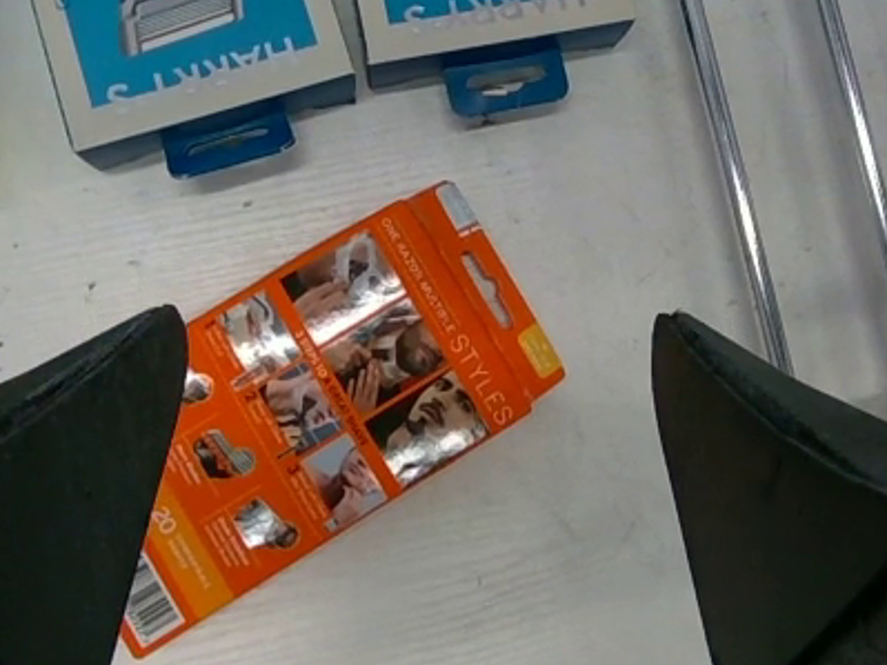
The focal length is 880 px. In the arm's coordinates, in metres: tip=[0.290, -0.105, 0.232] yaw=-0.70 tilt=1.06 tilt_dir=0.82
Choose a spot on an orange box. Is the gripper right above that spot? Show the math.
Orange box: at (359, 370)
Going straight down, the gripper lands at: (399, 352)
Error right in the picture ≈ -0.016 m
Error up in the picture ≈ -0.008 m
Picture right, in the arm's axes = (cos(yaw), sin(yaw)) = (cos(-0.70), sin(-0.70)) = (0.765, -0.644)
Picture up, in the arm's axes = (-sin(yaw), cos(yaw)) = (0.644, 0.765)
Move = error right · picture right + error up · picture up = -0.016 · (0.765, -0.644) + (-0.008) · (0.644, 0.765) = (-0.017, 0.004) m
Goal = tip + move = (0.290, -0.105) + (-0.017, 0.004) = (0.273, -0.101) m
Length of the move = √((-0.017)² + 0.004²) = 0.017 m
Lined up (within 0.02 m)? 0.017 < 0.02, so yes
